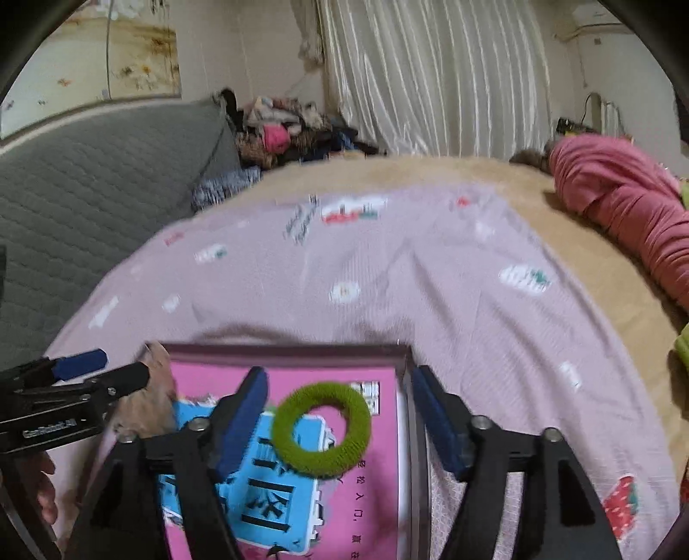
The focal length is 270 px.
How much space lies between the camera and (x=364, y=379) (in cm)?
21.8

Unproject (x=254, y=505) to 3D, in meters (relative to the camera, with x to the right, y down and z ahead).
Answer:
(-0.063, 0.148, 0.142)

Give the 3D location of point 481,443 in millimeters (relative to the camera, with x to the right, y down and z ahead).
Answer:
(43, 44, 65)

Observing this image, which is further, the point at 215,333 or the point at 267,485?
the point at 215,333

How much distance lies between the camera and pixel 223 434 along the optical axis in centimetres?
6.9

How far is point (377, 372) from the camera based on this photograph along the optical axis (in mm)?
220

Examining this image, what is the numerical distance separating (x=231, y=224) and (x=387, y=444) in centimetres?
58.0

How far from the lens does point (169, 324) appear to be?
0.311 metres

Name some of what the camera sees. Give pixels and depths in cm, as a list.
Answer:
- bedspread (430, 280): 29.6 cm

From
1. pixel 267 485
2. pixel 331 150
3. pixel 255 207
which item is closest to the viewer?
pixel 267 485

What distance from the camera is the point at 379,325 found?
0.258 meters

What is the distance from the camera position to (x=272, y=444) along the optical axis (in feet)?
0.560

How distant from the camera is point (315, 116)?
4.902 ft

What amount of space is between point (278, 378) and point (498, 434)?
0.658 ft

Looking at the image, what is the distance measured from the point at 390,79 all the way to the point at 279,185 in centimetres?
160.0

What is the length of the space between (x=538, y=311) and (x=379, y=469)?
0.236 metres

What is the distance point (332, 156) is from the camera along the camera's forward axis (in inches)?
56.09
